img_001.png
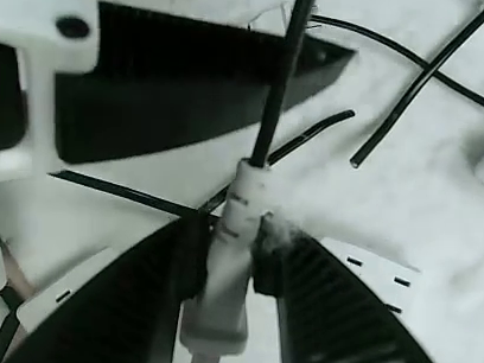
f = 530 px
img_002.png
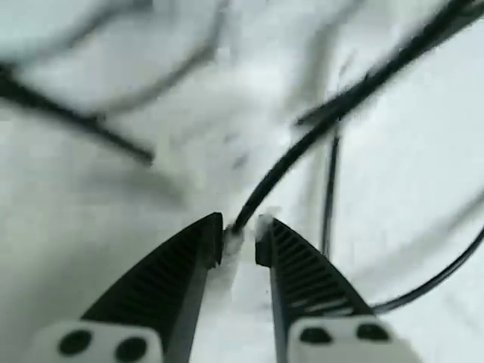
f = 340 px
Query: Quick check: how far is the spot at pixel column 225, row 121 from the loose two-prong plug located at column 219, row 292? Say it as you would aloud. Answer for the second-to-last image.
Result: Four centimetres
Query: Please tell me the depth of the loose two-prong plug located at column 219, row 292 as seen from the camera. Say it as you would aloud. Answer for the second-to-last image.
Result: Twelve centimetres
